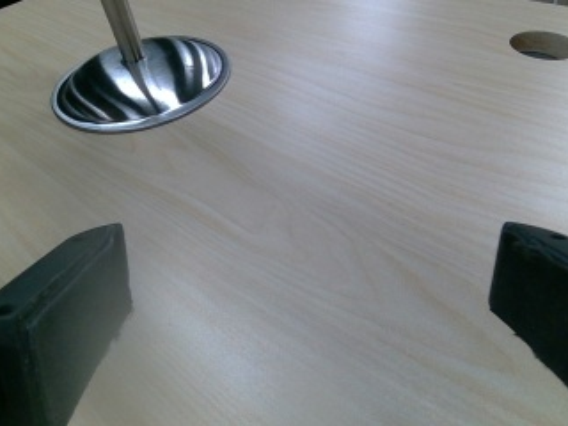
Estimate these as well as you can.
So is the spot at x=20, y=128 further from the camera than 140 millimetres, would you say? Reply YES or NO.
YES

Say the depth of the spot at x=41, y=149. (Unit: mm) Write numbers in words.
two hundred sixty-one millimetres

The spot at x=501, y=393 — depth in mm? Write numbers in words.
one hundred forty-five millimetres

How far away does the spot at x=378, y=59 sit from the point where this was shot in mm? Write numbers in words.
three hundred twelve millimetres

Roughly how far is the spot at x=501, y=393 from the spot at x=247, y=48 in the actual scene in mm? Write numbers in words.
three hundred nine millimetres

